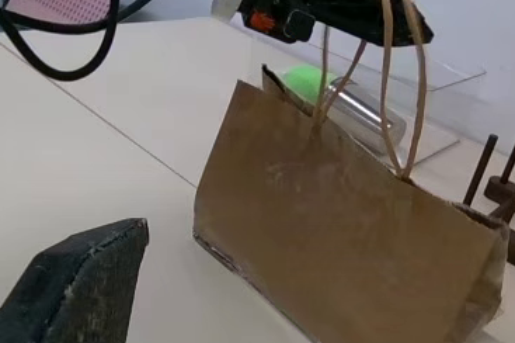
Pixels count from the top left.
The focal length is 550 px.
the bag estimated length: 20 cm.
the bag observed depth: 31 cm.
